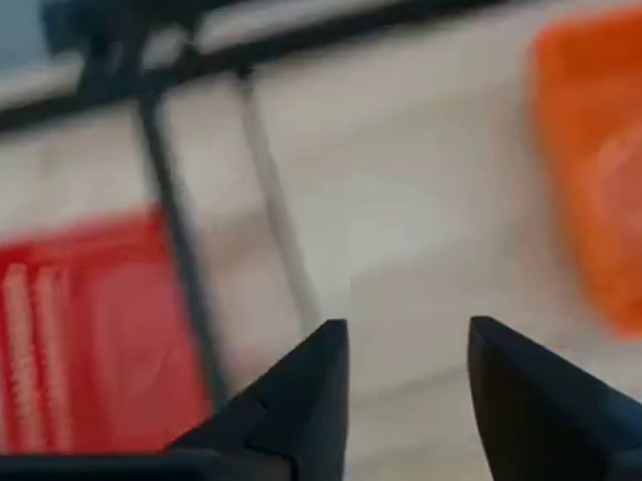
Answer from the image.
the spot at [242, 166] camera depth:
39.4cm.
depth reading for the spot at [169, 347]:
38.0cm.
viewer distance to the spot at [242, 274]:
38.4cm.
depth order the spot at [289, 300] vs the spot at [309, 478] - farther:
The spot at [289, 300].
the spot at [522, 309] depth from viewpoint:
31.9cm.
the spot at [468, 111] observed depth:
34.0cm.
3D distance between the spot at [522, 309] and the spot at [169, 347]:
22.9cm.
